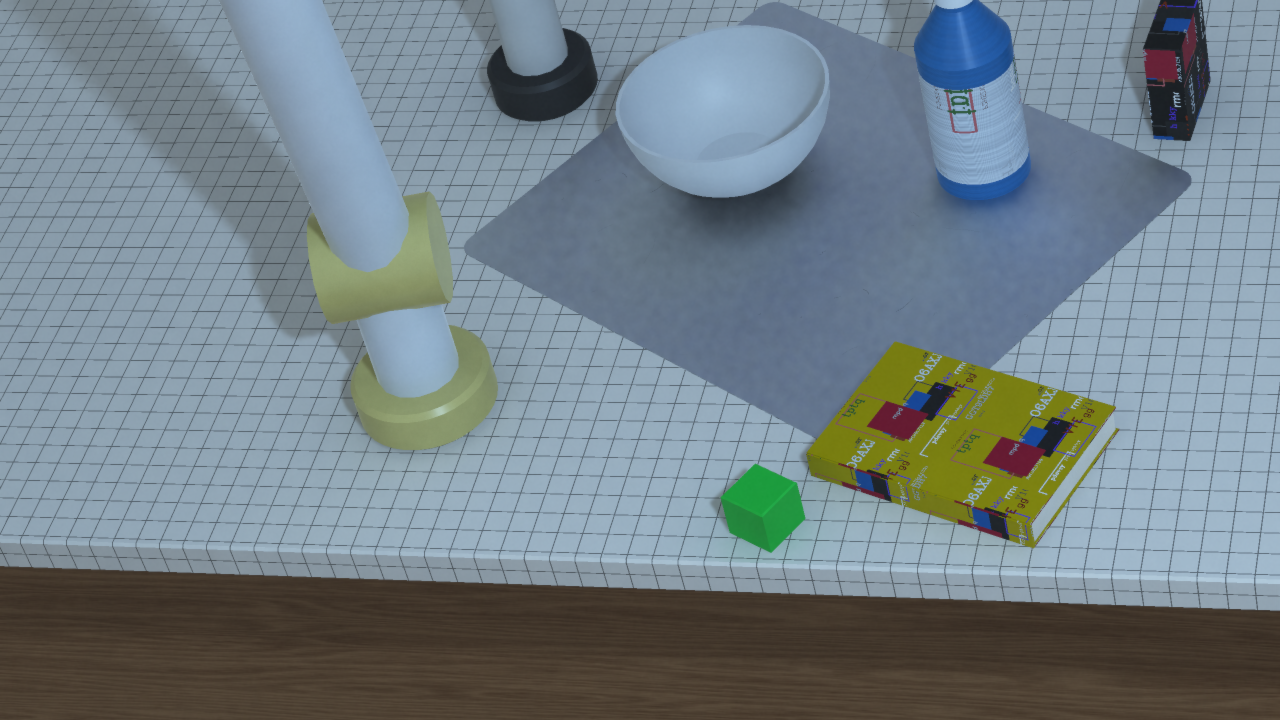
[request] Distance from the box at (x=1176, y=68) to the surface at (x=444, y=271)? No need to be exact. Reply in plain English.
[reply] From the surface at (x=444, y=271) to the box at (x=1176, y=68) it is 55 centimetres.
[request] I'd like the distance from the camera to the bowl at (x=725, y=109). No need to be exact. Reply in plain English.
[reply] Relative to the camera, the bowl at (x=725, y=109) sits at a depth of 250 centimetres.
[request] how about the book at (x=963, y=443), is it farther than 100 centimetres from the camera
[reply] Yes.
[request] How far is the cube at (x=763, y=508) to the surface at (x=394, y=165)? No need to be exact. Reply in plain English.
[reply] The 3D distance between the cube at (x=763, y=508) and the surface at (x=394, y=165) comes to 56 centimetres.
[request] What's the length of the vector from the surface at (x=1181, y=73) to the book at (x=963, y=443)? No need to be exact. Reply in plain English.
[reply] A straight line from the surface at (x=1181, y=73) to the book at (x=963, y=443) would be 36 centimetres long.
[request] Which is further off, the surface at (x=1181, y=73) or the surface at (x=43, y=7)? Reply in plain English.
[reply] Between the surface at (x=1181, y=73) and the surface at (x=43, y=7), the more distant from the lens is the surface at (x=43, y=7).
[request] Check which of the cube at (x=763, y=508) and the surface at (x=526, y=188) is farther from the camera. Reply in plain English.
[reply] Between the cube at (x=763, y=508) and the surface at (x=526, y=188), the greater distance from the camera belongs to the surface at (x=526, y=188).
[request] What is the depth value of the box at (x=1176, y=68)? No need to be exact. Reply in plain English.
[reply] Along the camera's viewing axis, the box at (x=1176, y=68) is 234 centimetres out.
